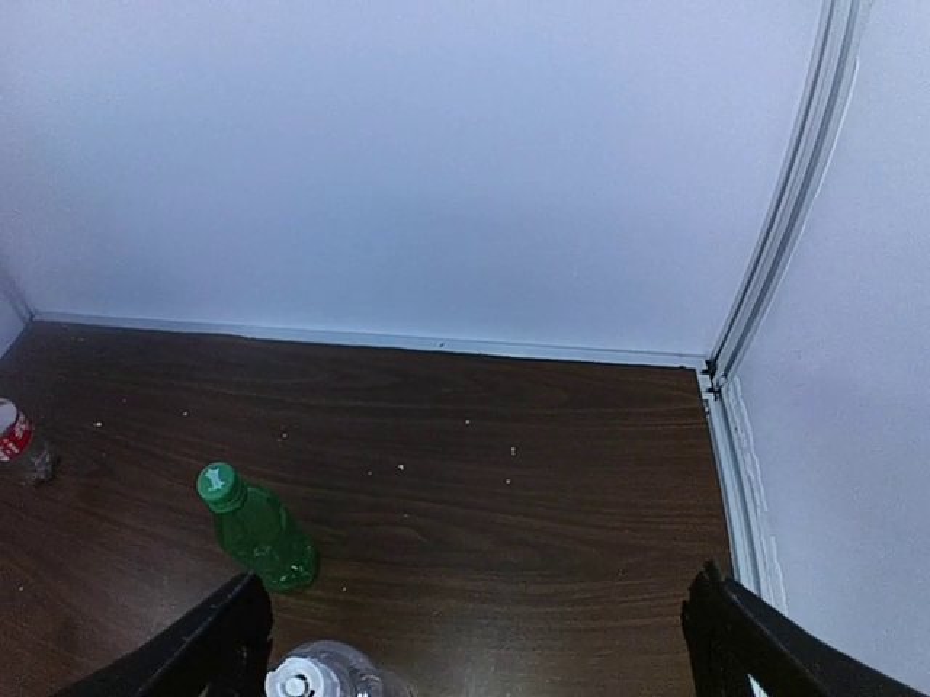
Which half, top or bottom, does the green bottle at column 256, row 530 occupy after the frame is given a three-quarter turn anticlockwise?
Top.
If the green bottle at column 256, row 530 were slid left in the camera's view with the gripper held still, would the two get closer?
No.
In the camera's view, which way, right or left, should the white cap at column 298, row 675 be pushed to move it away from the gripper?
Left.
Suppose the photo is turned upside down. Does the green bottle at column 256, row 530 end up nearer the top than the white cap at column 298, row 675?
No.
